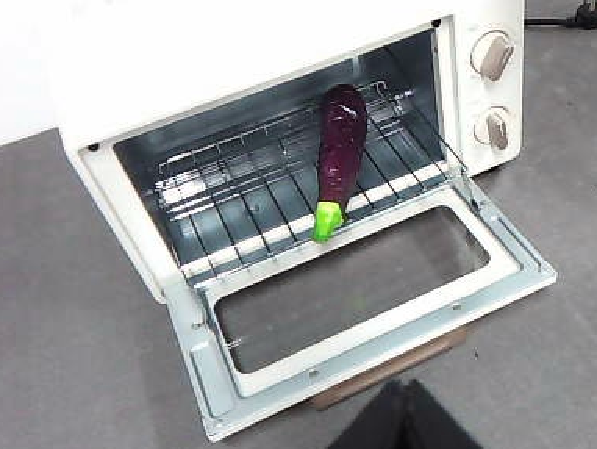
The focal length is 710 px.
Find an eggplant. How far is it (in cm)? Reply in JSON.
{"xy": [339, 155], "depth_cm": 57.8}
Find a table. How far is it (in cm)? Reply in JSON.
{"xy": [17, 324], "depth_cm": 65.6}
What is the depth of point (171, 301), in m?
0.59
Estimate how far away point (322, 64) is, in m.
0.52
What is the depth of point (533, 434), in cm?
52.4
